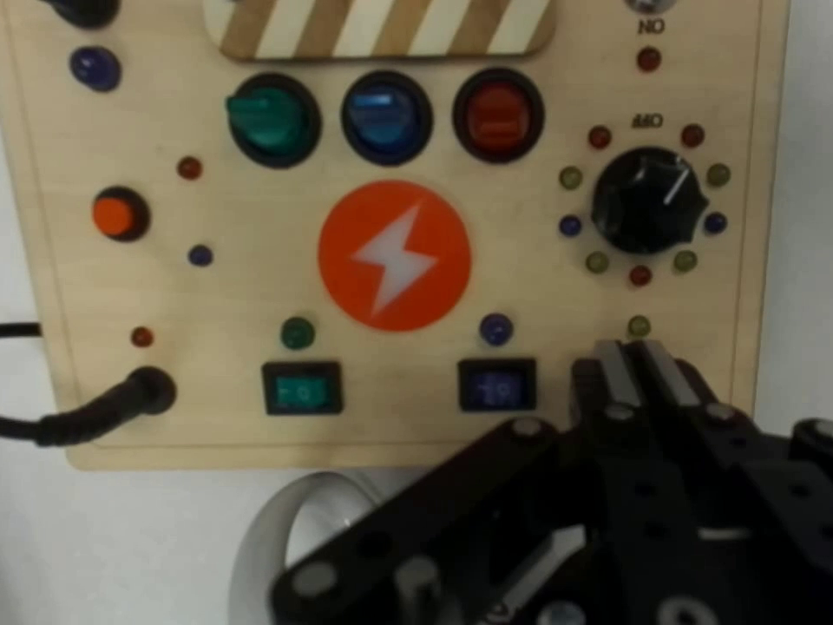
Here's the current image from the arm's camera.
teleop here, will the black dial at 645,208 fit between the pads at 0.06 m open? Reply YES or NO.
YES
